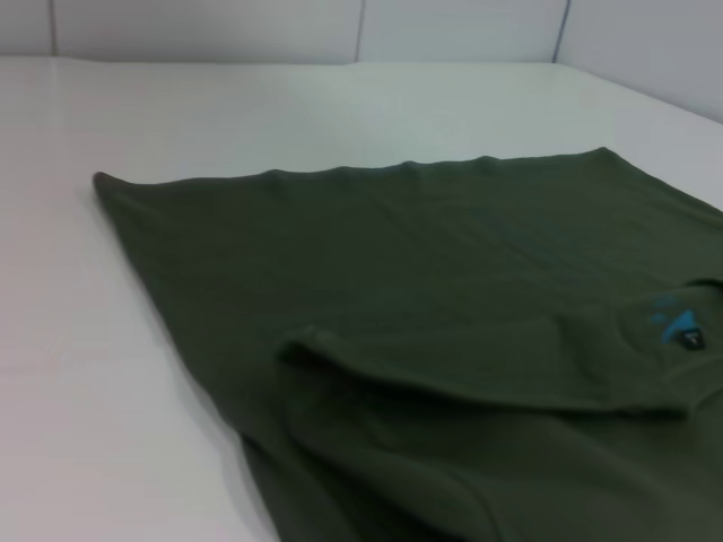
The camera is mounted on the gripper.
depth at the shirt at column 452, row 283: 44.4 centimeters
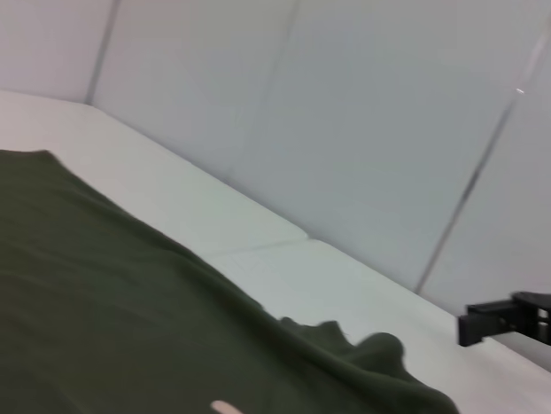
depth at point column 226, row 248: 69.0 centimeters
